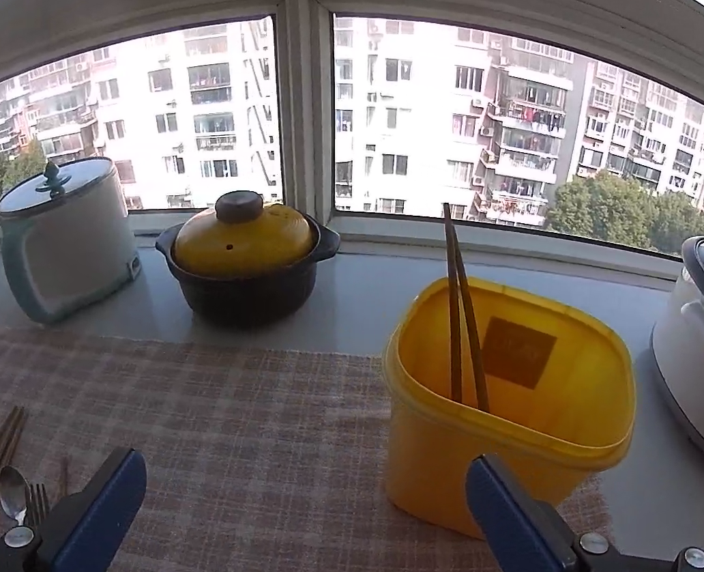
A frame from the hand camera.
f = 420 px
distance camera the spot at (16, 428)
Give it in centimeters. 28.9 centimeters
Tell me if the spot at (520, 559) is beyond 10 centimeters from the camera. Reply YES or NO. NO
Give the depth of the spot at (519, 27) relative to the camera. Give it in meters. 0.415 meters
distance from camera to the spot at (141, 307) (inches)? 17.7 inches
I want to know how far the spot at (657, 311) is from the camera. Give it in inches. 19.8 inches
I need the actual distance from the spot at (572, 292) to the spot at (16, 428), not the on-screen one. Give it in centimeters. 67.9 centimeters
